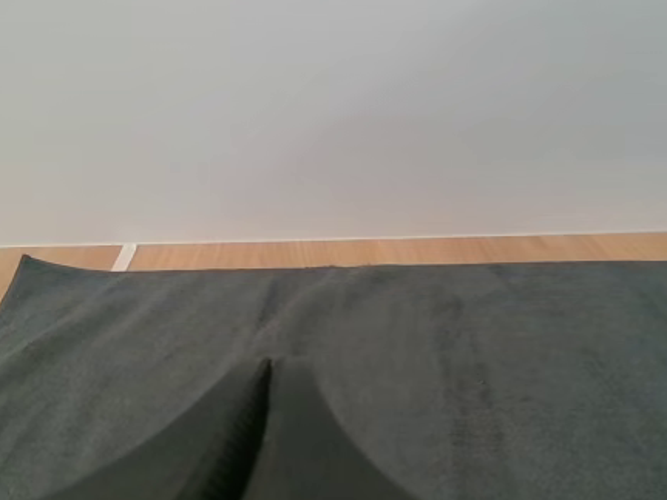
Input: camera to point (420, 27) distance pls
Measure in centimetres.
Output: ~41.7 centimetres
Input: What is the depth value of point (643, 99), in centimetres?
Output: ~44.9 centimetres
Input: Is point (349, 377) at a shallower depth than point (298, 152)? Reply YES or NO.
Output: YES
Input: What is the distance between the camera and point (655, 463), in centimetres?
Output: ~29.0 centimetres
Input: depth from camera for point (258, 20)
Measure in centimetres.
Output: ~41.2 centimetres
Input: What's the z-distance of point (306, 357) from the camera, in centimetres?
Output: ~36.2 centimetres
